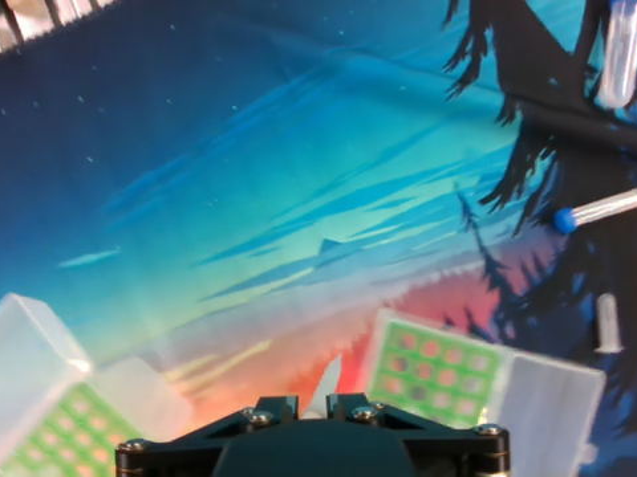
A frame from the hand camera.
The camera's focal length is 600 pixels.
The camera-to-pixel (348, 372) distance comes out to 57.2 cm.
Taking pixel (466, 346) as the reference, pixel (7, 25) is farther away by 15.0 cm.
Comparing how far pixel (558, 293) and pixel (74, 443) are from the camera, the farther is pixel (558, 293).
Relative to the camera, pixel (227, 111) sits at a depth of 57.9 cm.
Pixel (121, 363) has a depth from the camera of 58.0 cm.
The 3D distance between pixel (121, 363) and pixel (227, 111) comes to 26.5 cm.
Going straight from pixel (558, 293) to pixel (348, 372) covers 21.2 cm.
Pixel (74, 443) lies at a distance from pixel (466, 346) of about 29.9 cm.
